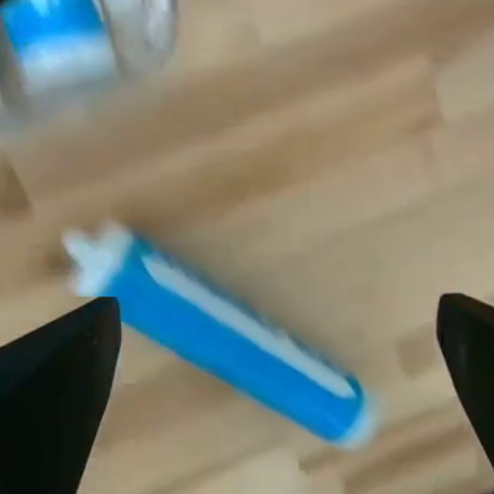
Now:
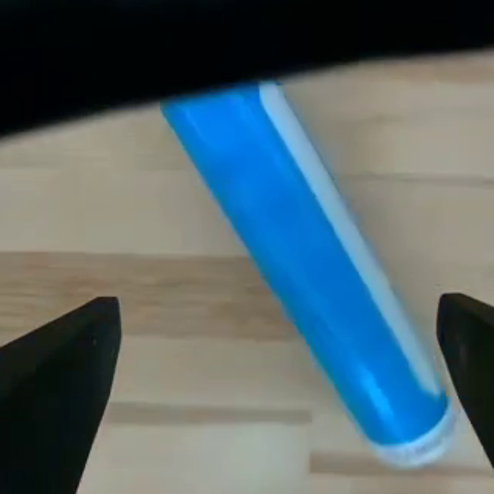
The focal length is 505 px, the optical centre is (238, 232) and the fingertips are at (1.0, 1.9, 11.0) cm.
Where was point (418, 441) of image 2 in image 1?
[353, 426]
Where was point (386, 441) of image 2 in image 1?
[334, 435]
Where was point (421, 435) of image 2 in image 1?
[353, 422]
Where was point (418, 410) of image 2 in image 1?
[344, 408]
